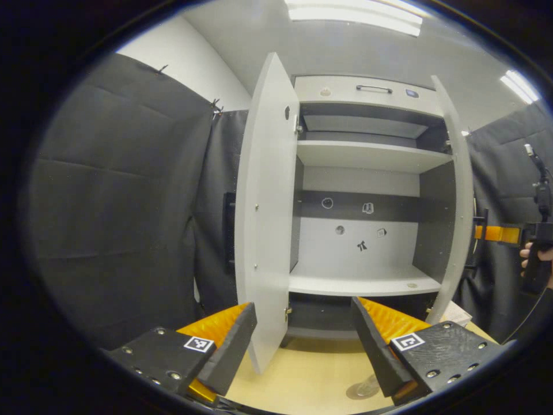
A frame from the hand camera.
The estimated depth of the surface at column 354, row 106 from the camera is 48.2 cm.
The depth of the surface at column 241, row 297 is 23.7 cm.
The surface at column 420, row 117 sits 41.7 cm from the camera.
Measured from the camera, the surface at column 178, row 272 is 91.1 cm away.
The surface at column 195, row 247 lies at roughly 106.0 cm from the camera.
